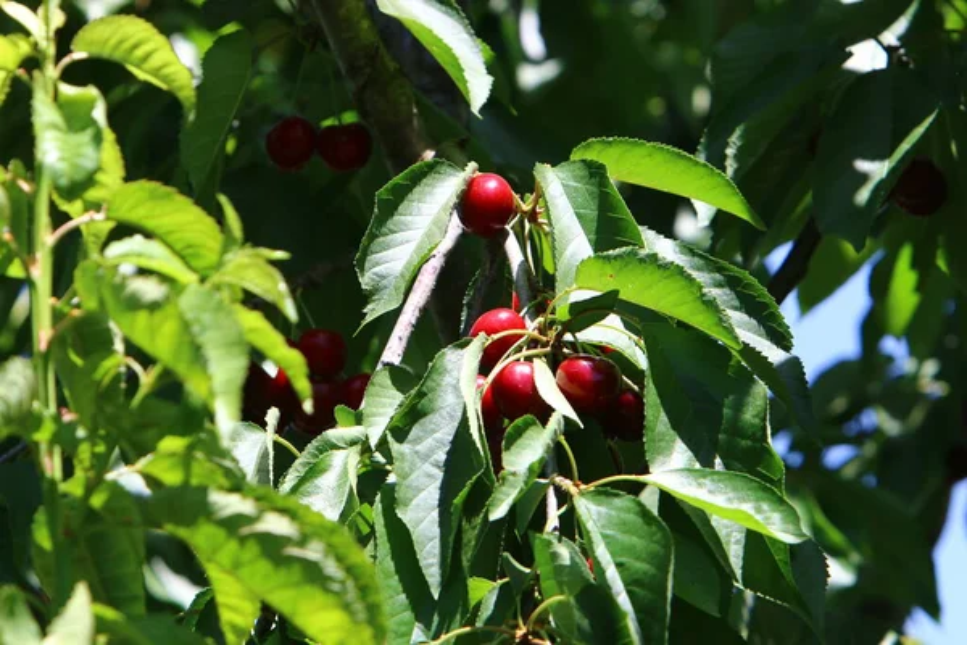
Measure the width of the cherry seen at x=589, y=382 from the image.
23 mm
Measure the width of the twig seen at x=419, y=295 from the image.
8 mm
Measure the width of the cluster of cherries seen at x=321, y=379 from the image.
57 mm
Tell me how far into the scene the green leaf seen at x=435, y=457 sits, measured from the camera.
770 mm
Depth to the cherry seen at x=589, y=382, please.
795 mm
